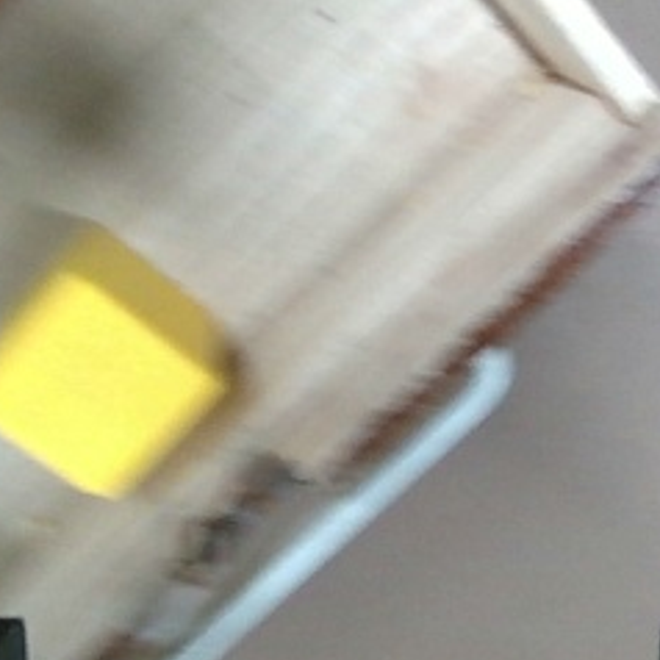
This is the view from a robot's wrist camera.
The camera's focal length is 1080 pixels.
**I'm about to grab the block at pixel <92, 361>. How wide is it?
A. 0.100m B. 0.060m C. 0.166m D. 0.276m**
B

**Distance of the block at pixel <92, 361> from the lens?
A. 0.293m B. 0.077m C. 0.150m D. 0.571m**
A

